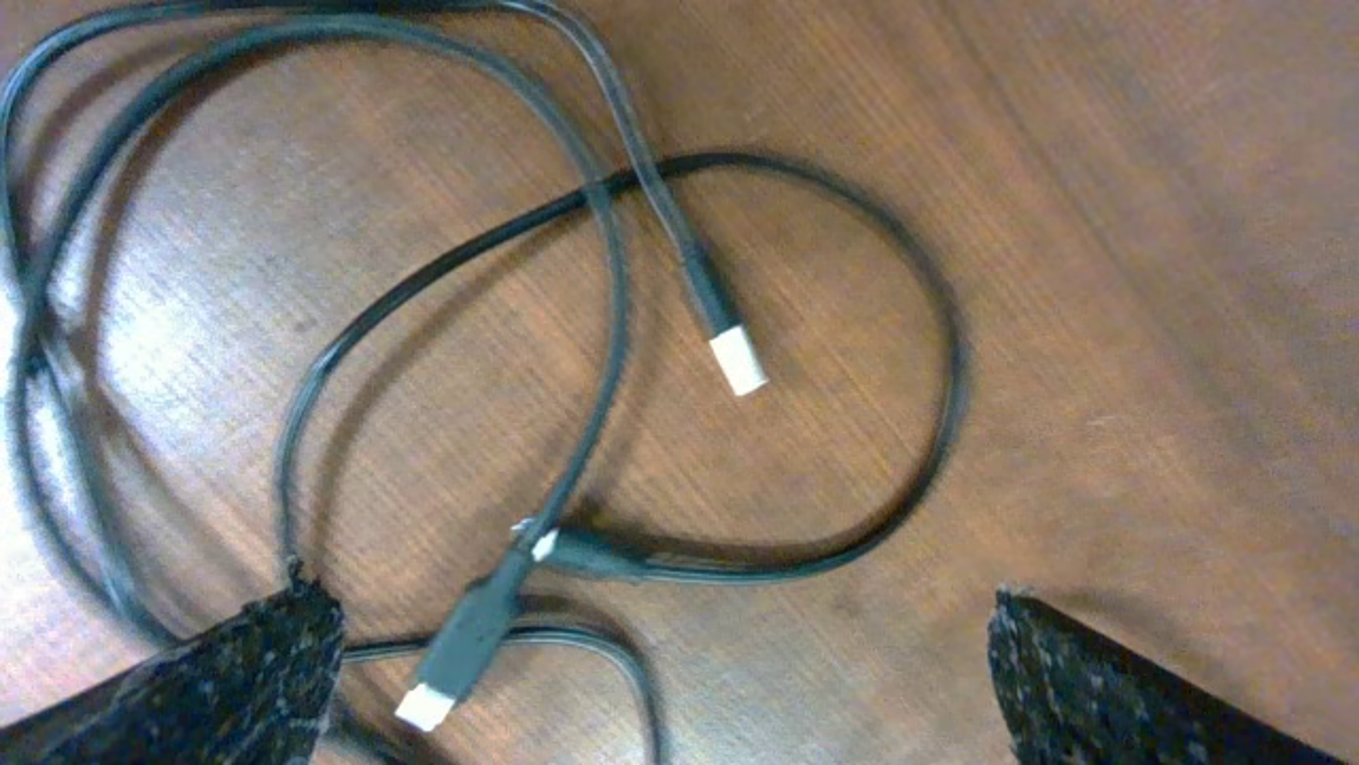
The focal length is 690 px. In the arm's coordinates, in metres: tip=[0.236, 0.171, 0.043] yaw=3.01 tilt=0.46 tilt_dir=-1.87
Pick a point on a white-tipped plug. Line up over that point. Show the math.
White-tipped plug: pixel (733, 347)
Spot straight below the gripper: (655, 539)
Offset right in the image ≈ 0.016 m
Offset up in the image ≈ 0.041 m
Image right, in the arm's axes = (cos(yaw), sin(yaw)) = (cos(3.01), sin(3.01)) = (-0.991, 0.131)
Image up, in the arm's axes = (-sin(yaw), cos(yaw)) = (-0.131, -0.991)
Move = offset right × image right + offset up × image up = 0.016 × (-0.991, 0.131) + 0.041 × (-0.131, -0.991) = (-0.021, -0.039) m
New position = tip + move = (0.236, 0.171) + (-0.021, -0.039) = (0.215, 0.132) m
Length of the move = √((-0.021)² + (-0.039)²) = 0.044 m
Lined up to begin with (within 0.02 m)? 0.044 ≥ 0.02, so no
